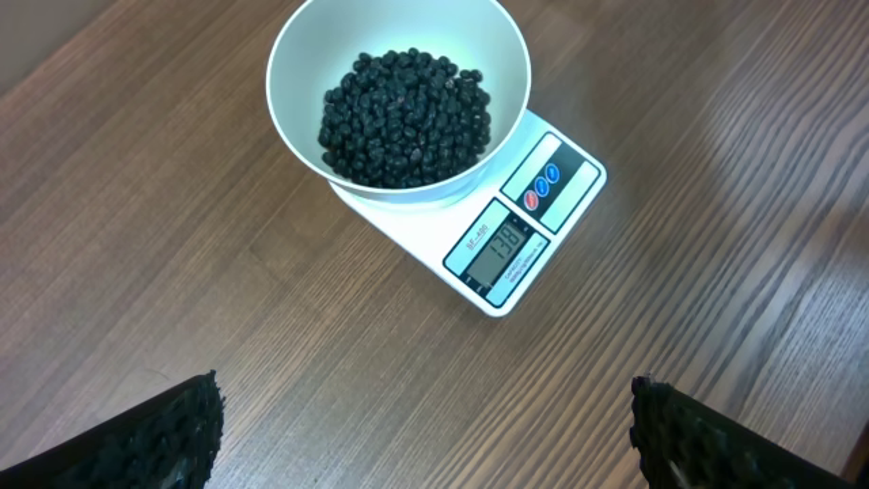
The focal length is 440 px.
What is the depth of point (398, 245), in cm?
35.5
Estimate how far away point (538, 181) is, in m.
0.345
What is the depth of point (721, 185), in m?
0.365
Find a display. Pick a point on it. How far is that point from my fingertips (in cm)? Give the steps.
Where the fingertips would meet: pixel (432, 401), depth ≈ 9.5 cm
Display: pixel (508, 239), depth ≈ 33.5 cm
Ahead = object depth − fingertip depth = 33.5 − 9.5 = 24.0 cm
Right of the fingertips ≈ 5.6 cm
Down from the fingertips ≈ -3.8 cm
Distance = √(ahead² + right² + down²) = √(24.0² + 5.6² + (-3.8)²) = 24.9 cm
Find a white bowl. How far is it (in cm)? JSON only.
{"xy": [463, 29], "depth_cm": 32.5}
